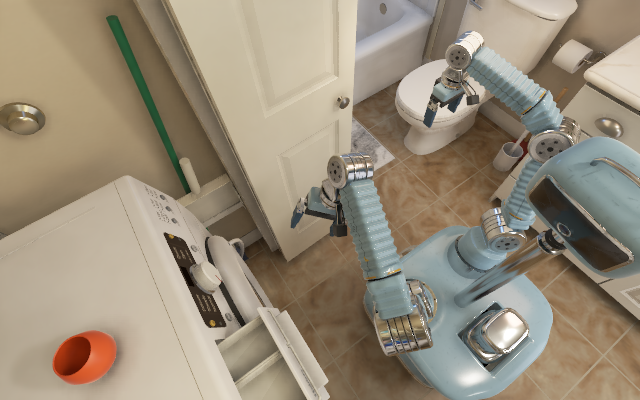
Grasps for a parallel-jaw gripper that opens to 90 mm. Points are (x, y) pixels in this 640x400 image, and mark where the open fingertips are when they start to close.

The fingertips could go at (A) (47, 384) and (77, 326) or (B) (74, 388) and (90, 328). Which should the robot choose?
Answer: B

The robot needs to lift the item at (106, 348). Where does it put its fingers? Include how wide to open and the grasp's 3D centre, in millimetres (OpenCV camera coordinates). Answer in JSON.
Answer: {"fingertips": [[74, 387], [96, 327]], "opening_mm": 90, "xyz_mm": [-394, 263, 527]}

